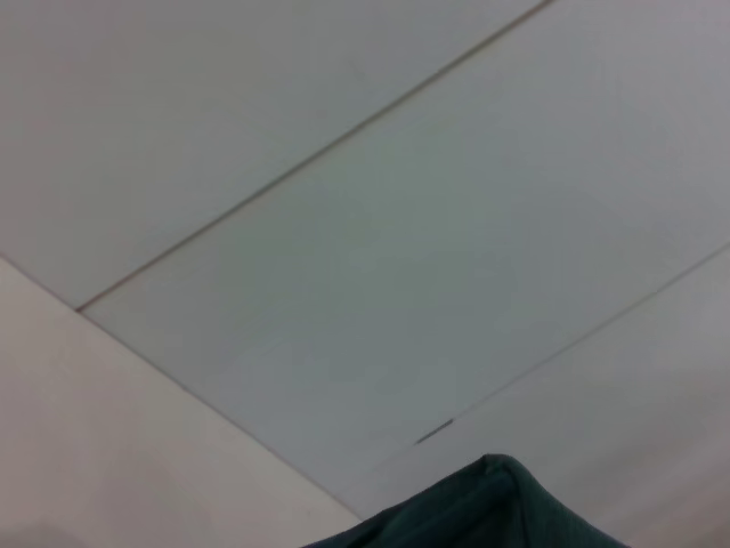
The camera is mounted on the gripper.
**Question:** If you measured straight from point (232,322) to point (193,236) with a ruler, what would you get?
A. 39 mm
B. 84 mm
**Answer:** B. 84 mm

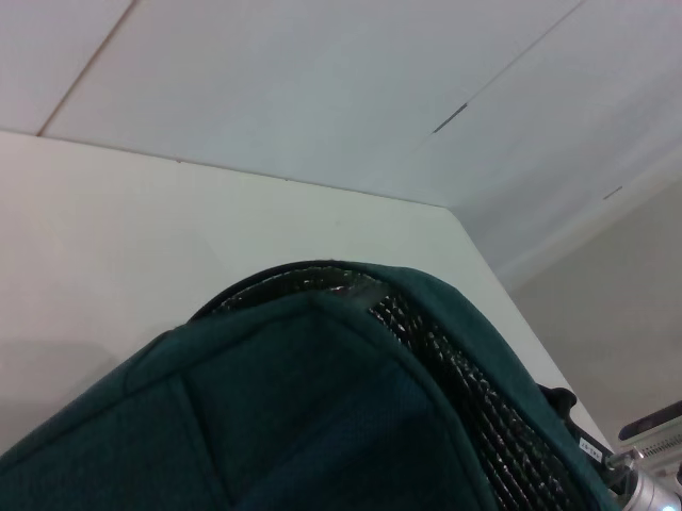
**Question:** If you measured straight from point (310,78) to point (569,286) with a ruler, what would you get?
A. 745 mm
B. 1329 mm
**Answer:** B. 1329 mm

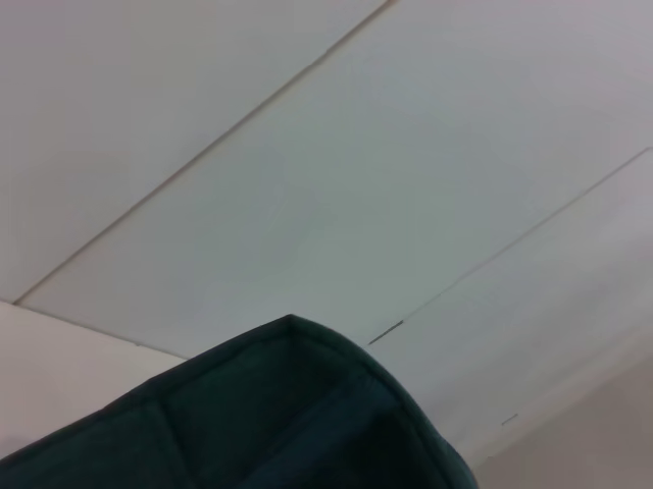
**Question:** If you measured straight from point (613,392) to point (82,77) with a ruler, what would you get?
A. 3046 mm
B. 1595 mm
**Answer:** B. 1595 mm

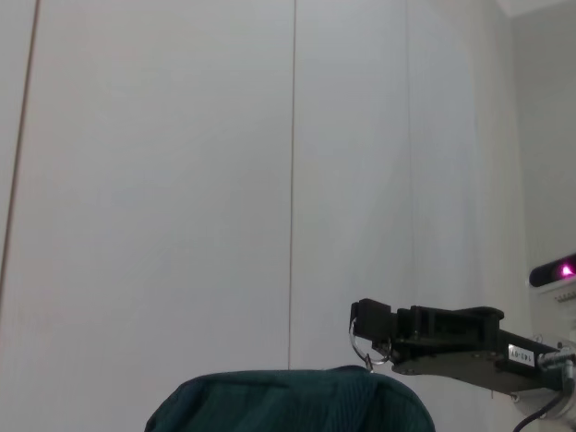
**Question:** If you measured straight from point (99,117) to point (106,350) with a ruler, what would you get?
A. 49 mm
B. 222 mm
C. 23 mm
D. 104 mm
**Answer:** B. 222 mm

